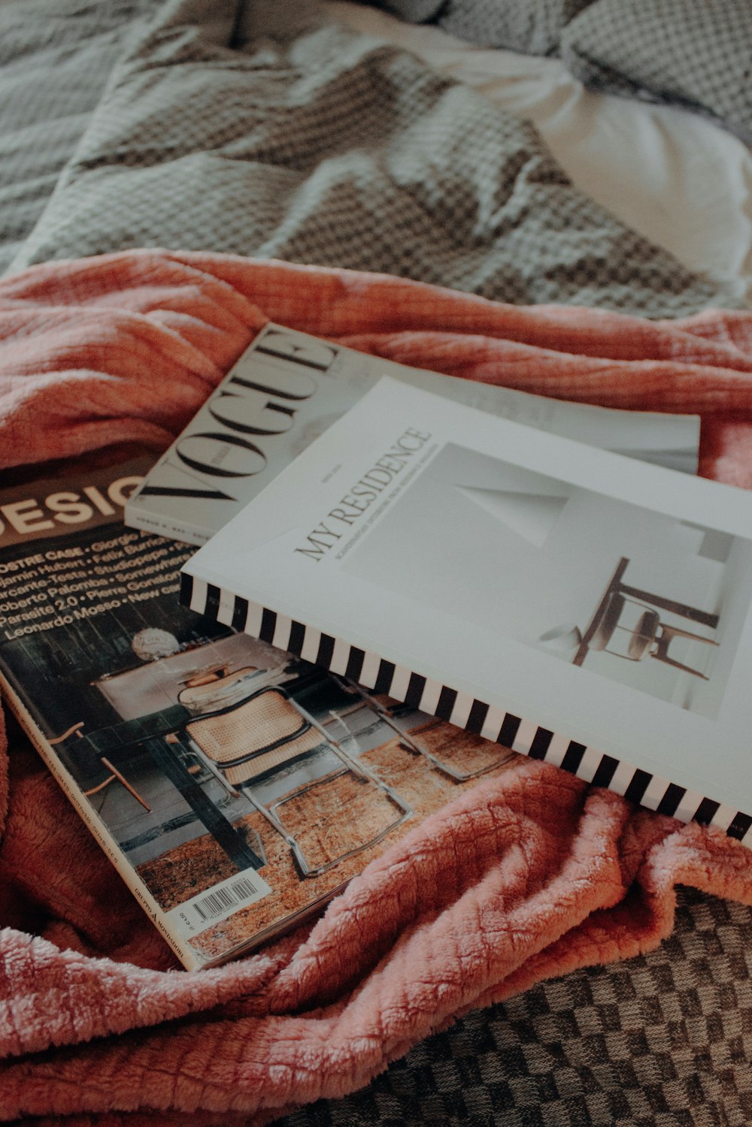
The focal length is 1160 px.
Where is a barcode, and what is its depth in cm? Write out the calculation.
Position in the image: (225, 898)
Edge pixels: (198, 912), (254, 883)
Span in pixels = √((254 − 198)² + (912 − 883)²) = 63 px
True span ≈ 2.8 cm
Depth = focal length × true span ÷ span in pixels = 1160 × 2.8 ÷ 63 = 51.6 cm
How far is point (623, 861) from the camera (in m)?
0.559
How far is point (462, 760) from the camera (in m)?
0.583
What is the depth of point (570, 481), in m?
0.696
